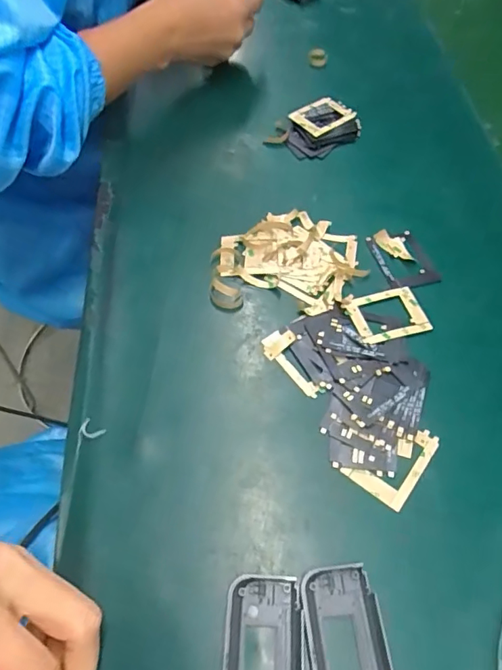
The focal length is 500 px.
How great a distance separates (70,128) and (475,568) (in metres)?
0.41

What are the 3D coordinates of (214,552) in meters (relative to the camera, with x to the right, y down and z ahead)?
(-0.020, 0.119, 0.275)

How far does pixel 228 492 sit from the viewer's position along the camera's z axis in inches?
11.52

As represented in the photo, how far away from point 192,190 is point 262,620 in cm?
33.2

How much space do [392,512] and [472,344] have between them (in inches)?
5.50

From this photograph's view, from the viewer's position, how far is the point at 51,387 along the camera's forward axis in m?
1.14

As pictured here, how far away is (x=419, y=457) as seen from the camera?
30.6 cm

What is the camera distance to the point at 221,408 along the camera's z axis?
31.9 cm

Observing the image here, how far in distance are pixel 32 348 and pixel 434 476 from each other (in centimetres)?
104.8

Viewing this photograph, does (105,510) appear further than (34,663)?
Yes

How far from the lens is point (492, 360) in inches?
13.72

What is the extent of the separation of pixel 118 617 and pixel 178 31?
1.473ft

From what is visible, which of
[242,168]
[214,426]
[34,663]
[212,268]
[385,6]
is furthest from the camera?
[385,6]

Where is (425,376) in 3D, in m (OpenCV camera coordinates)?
(0.116, 0.028, 0.333)

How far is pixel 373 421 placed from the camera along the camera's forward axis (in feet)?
1.02

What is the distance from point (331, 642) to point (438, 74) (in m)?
0.53

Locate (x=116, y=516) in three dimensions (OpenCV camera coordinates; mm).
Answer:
(-75, 101, 280)

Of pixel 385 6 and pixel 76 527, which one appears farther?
pixel 385 6

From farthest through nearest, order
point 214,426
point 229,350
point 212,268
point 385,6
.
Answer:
point 385,6
point 212,268
point 229,350
point 214,426

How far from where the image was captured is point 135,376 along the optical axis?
0.33 metres

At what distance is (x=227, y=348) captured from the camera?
34.7 centimetres

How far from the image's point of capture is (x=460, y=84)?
1.681 feet

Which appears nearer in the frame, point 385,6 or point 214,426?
point 214,426
